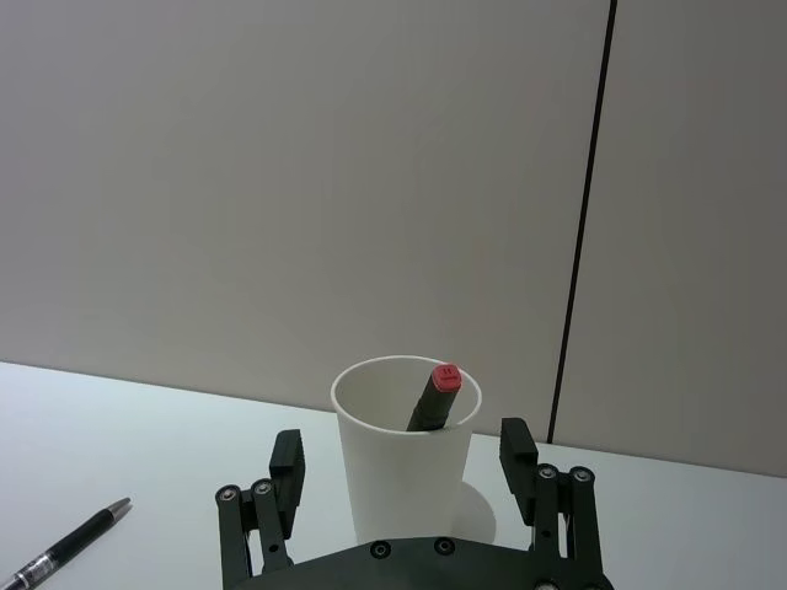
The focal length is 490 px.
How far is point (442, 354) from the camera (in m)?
0.419
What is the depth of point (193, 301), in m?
0.465
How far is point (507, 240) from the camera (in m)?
0.370
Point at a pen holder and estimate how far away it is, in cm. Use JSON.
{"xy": [402, 473], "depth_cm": 25.2}
